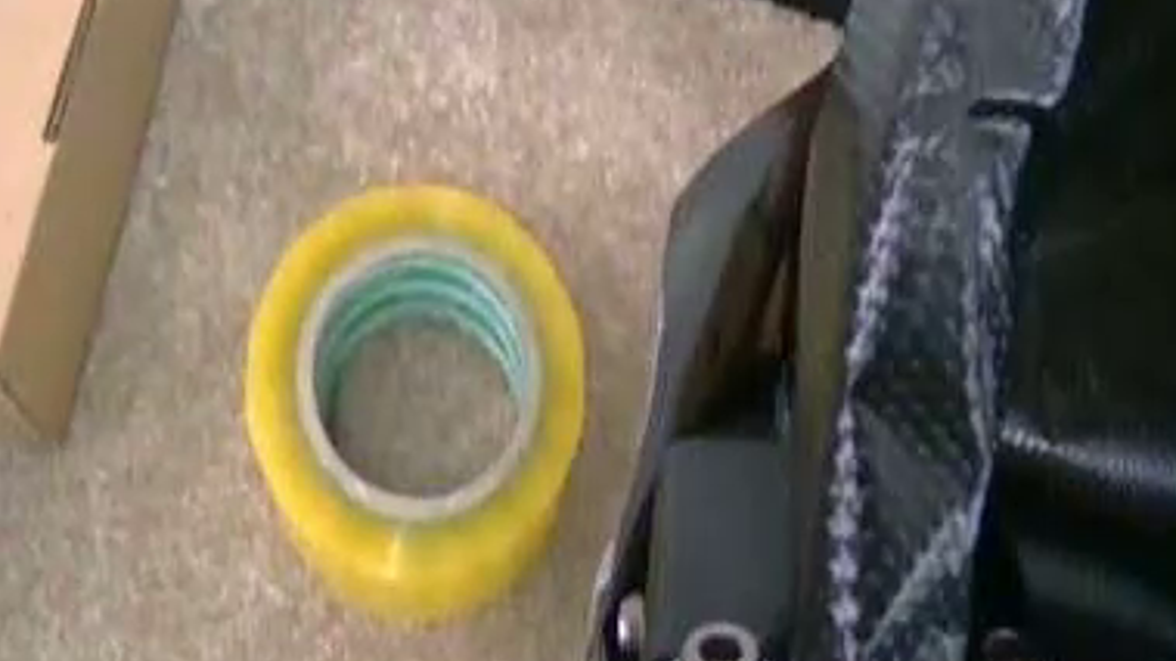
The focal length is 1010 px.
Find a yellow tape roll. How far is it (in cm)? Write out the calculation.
Location: (404, 252)
Edge pixels: (246, 403), (581, 403)
Span in the image = 581 − 246 = 335 px
Actual span ≈ 12.0 cm
Distance from the camera = focal length × actual span / span in the image = 1010 × 12.0 / 335 = 36.2 cm
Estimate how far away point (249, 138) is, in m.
0.426
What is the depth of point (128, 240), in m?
0.400
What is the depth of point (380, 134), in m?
0.443
